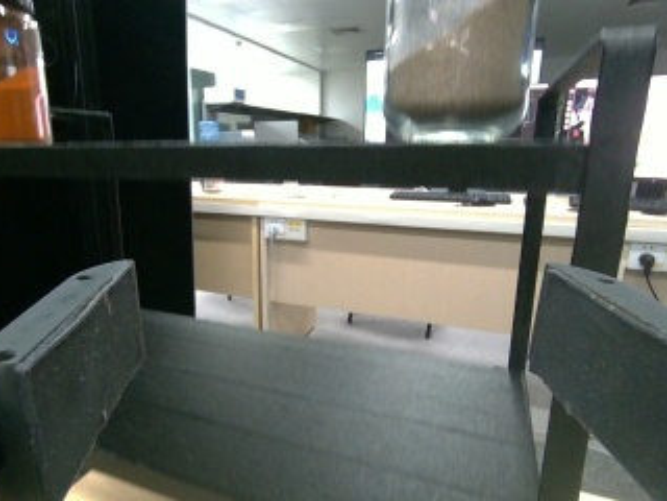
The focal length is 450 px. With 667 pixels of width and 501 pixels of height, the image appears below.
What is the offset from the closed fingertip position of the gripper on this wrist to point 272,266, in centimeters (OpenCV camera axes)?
(-23.1, 5.0, 156.6)

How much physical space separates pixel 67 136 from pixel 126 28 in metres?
0.370

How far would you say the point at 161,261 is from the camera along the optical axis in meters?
1.462

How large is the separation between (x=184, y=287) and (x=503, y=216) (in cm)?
104.7

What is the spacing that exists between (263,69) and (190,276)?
479.5 cm

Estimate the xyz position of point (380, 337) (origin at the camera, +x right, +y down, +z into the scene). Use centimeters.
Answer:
(23.6, 44.9, 238.1)

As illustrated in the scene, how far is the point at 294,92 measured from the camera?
6030 mm

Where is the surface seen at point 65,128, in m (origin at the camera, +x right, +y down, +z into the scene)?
(-0.784, -0.358, 1.255)

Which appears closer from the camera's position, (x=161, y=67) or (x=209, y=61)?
(x=161, y=67)

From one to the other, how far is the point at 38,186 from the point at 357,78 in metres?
5.189

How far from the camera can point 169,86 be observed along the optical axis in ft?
4.501

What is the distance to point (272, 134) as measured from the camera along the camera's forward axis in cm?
483.6

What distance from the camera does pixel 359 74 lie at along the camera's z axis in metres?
5.893

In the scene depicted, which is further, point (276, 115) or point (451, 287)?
point (276, 115)

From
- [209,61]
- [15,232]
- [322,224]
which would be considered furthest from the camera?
[209,61]

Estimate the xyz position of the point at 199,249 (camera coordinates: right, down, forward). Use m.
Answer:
(-0.540, -0.004, 1.772)

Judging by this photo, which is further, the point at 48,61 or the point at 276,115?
the point at 276,115

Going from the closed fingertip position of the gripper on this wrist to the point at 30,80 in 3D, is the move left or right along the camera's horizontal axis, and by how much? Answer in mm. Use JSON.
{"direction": "left", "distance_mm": 194}

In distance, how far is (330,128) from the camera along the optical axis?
237.47 inches

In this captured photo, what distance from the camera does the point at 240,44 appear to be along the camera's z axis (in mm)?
5386

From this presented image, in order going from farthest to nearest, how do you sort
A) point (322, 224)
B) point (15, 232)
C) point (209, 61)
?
1. point (209, 61)
2. point (322, 224)
3. point (15, 232)

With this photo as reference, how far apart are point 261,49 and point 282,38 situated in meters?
0.286

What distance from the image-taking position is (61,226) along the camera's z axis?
1368 millimetres

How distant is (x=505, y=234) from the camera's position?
1365 millimetres

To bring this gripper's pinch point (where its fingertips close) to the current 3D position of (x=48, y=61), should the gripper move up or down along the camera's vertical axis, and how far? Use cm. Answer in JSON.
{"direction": "up", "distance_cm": 55.2}

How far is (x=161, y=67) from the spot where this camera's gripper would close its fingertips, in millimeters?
1464

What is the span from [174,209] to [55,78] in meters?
0.507
